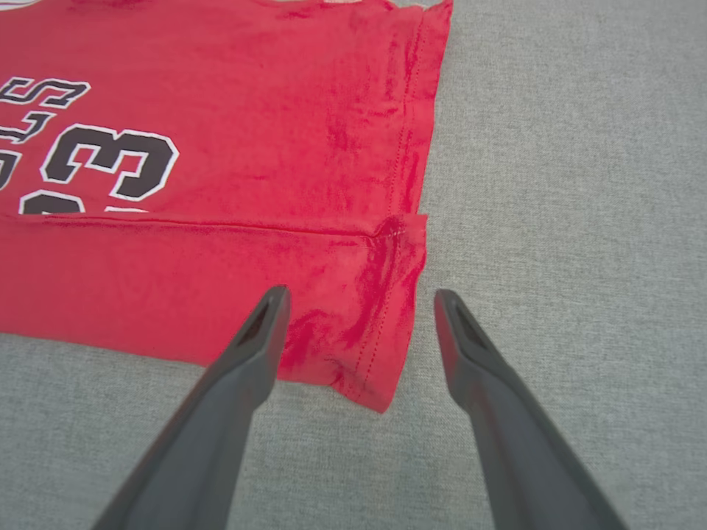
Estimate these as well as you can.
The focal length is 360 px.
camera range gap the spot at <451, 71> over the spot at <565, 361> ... 0.05 meters
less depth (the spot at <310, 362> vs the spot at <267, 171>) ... the spot at <310, 362>
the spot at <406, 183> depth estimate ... 0.19 meters
